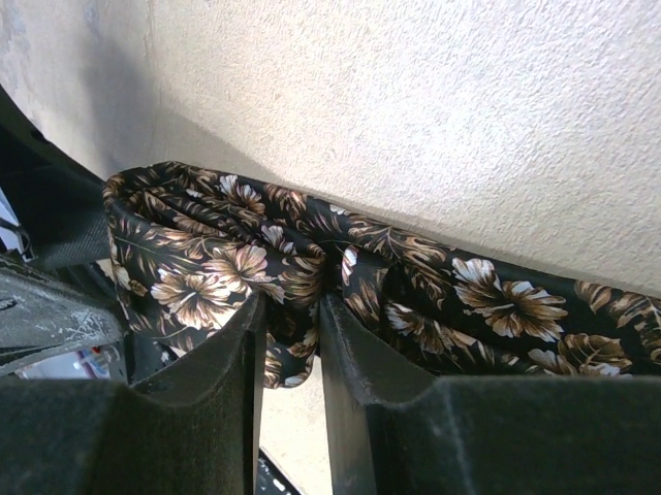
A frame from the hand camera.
- nearer item, the spot at column 138, row 319 vs the spot at column 244, row 449: spot at column 244, row 449
- nearer item, the spot at column 96, row 338 vs the spot at column 3, row 174: spot at column 96, row 338
- nearer item, the spot at column 126, row 229 vs the spot at column 571, row 241: spot at column 571, row 241
- est. distance the spot at column 126, row 229 to the spot at column 568, row 357 (centimetres): 13.6
